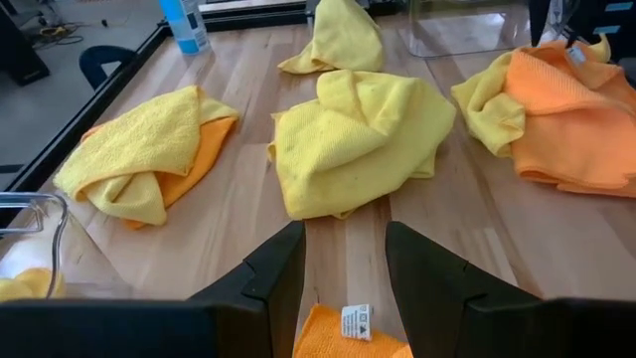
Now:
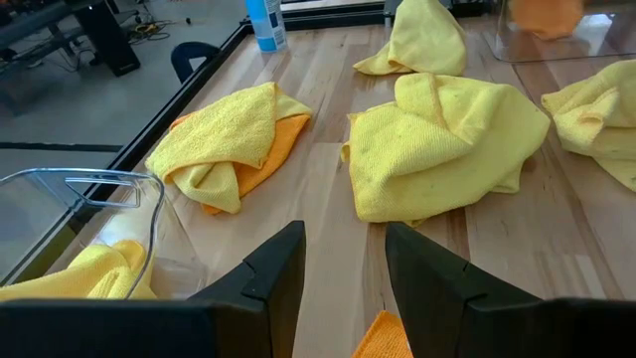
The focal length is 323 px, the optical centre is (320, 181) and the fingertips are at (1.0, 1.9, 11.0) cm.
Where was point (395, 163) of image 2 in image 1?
[318, 158]
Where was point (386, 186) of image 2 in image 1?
[311, 182]
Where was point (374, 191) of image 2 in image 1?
[300, 188]
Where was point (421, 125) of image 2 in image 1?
[341, 120]
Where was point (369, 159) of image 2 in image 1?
[294, 157]
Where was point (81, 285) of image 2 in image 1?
out of view
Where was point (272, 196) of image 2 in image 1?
[201, 203]
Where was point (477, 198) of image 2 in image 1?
[398, 185]
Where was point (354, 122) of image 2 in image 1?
[278, 122]
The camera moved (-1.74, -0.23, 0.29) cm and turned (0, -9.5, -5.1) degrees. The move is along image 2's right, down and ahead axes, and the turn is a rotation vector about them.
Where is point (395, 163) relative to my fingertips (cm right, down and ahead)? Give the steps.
Match in image 1: (318, 158)
Lens distortion: small
With the camera's turn undone = (318, 158) rotated by (0, 9.5, 5.1) degrees = (374, 160)
Shift in x = 374 - 395 = -21 px
Pixels from centre = 374 - 320 = 54 px
Depth = (focal length * move right - pixels from centre * move ahead) / shift = (323 * (-1.74) - 54 * 0.29) / (-21) = (-562.02 - 15.66) / (-21) = -577.68 / (-21) = 27.5 cm
Right of the camera = (x - centre x) * depth / focal length = (395 - 320) * 27.5 / 323 = 6.4 cm
Down from the camera = (y - centre y) * depth / focal length = (163 - 181) * 27.5 / 323 = -1.5 cm
From the fingertips = (right, down, depth) - fingertips = (6.4, -1.5, 27.5) - (1.0, 1.9, 11.0) = (5.4, -3.4, 16.5) cm
Between the fingers? no
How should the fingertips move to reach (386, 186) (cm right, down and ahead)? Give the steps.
Match in image 1: (311, 182)
Lens distortion: small
With the camera's turn undone = (311, 182) rotated by (0, 9.5, 5.1) degrees = (365, 184)
Shift in x = 365 - 386 = -21 px
Pixels from centre = 365 - 320 = 45 px
Depth = (focal length * move right - pixels from centre * move ahead) / shift = (323 * (-1.74) - 45 * 0.29) / (-21) = (-562.02 - 13.05) / (-21) = -575.07 / (-21) = 27.4 cm
Right of the camera = (x - centre x) * depth / focal length = (386 - 320) * 27.4 / 323 = 5.6 cm
Down from the camera = (y - centre y) * depth / focal length = (186 - 181) * 27.4 / 323 = 0.4 cm
From the fingertips = (right, down, depth) - fingertips = (5.6, 0.4, 27.4) - (1.0, 1.9, 11.0) = (4.6, -1.5, 16.4) cm
Between the fingers? no
